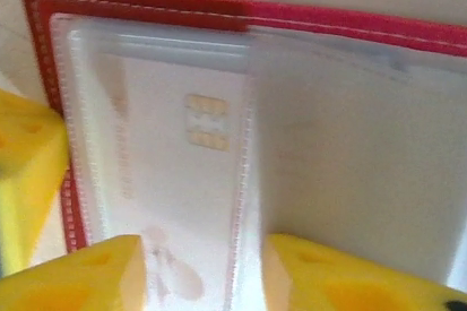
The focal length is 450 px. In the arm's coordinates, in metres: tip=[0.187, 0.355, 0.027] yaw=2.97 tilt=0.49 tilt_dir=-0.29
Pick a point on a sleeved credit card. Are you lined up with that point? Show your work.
Sleeved credit card: at (181, 179)
Going straight down, the gripper lands at: (226, 225)
Error right in the image ≈ -0.012 m
Error up in the image ≈ 0.009 m
Image right, in the arm's axes = (cos(yaw), sin(yaw)) = (cos(2.97), sin(2.97)) = (-0.985, 0.171)
Image up, in the arm's axes = (-sin(yaw), cos(yaw)) = (-0.171, -0.985)
Move = error right × image right + error up × image up = -0.012 × (-0.985, 0.171) + 0.009 × (-0.171, -0.985) = (0.010, -0.011) m
Goal = tip + move = (0.187, 0.355) + (0.010, -0.011) = (0.197, 0.344) m
Distance to move = √(0.010² + (-0.011)²) = 0.015 m
Lined up (within 0.02 m)? 0.015 < 0.02, so yes
